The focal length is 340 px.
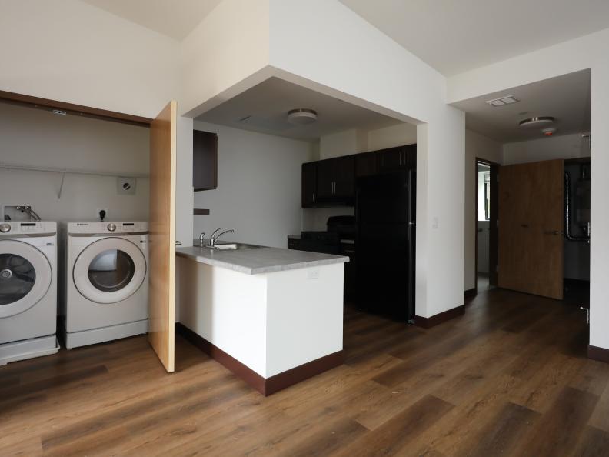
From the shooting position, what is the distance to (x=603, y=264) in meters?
2.95

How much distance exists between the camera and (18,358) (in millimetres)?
2490

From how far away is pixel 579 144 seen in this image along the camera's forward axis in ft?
18.2

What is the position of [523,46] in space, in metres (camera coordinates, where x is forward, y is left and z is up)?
(3.28, -2.00, 1.68)

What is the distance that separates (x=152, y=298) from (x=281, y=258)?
130cm

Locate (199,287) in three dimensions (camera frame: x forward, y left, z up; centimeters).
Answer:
(289, 92, -51)

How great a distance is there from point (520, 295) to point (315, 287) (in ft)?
13.8

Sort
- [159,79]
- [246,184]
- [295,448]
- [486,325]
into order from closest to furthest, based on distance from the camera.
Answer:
[295,448] < [159,79] < [486,325] < [246,184]

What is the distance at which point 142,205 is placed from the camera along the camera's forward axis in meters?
3.72

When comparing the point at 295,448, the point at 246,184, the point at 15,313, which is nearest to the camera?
the point at 295,448

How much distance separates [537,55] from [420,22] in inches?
51.2

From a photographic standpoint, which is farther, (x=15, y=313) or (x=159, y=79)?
(x=159, y=79)

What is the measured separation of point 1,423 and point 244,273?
157 cm

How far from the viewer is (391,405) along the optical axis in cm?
212

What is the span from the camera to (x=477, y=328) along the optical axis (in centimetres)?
374

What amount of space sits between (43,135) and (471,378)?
4.26 m

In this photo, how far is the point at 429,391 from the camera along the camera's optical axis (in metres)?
2.32

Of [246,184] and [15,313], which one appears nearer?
[15,313]

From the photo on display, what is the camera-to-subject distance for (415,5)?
2660 mm

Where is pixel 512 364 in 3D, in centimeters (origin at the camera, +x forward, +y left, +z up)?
(283, -164, -108)

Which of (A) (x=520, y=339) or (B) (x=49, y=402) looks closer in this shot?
(B) (x=49, y=402)

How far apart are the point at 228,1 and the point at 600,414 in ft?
12.1

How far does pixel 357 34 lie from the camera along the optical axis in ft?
9.29
